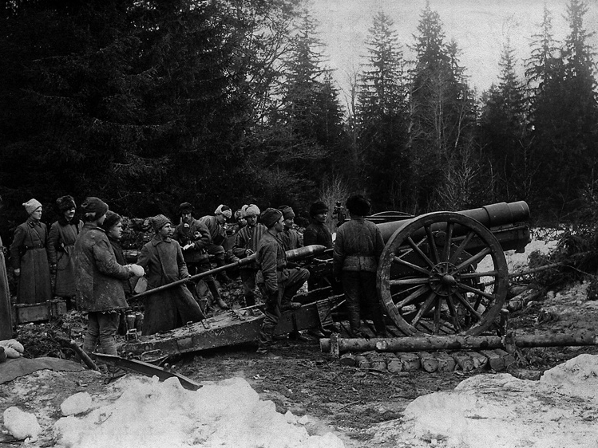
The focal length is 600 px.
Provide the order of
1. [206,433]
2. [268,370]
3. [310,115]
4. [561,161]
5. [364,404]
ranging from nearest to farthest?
[206,433] → [364,404] → [268,370] → [561,161] → [310,115]

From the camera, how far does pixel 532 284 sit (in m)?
10.1

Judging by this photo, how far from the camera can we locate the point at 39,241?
30.4 feet

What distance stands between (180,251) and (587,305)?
19.2 ft

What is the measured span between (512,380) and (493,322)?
1588mm

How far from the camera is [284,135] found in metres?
22.1

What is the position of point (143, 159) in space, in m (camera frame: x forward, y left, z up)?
(12.10, 3.12, 1.30)

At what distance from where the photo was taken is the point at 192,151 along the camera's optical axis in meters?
14.8

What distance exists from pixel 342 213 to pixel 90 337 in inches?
148

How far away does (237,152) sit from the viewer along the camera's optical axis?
52.4ft

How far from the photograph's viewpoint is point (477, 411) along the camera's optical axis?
4489 millimetres

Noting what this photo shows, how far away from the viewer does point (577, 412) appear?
4440 millimetres

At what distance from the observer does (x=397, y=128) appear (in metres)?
23.3

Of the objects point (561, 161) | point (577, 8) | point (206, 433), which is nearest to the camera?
point (206, 433)

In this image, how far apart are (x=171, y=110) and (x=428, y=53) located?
11.1 m

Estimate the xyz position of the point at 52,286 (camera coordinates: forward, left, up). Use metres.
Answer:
(9.57, 3.90, -0.99)

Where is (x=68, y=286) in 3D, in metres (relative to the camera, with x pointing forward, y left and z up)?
(9.57, 3.65, -0.99)

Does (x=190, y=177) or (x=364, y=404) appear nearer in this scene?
(x=364, y=404)

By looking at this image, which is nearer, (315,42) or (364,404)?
(364,404)

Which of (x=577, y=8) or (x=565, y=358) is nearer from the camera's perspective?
(x=565, y=358)

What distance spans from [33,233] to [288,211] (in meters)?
3.92

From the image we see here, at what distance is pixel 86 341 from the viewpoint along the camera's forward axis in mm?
6237

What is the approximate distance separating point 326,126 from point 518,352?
745 inches
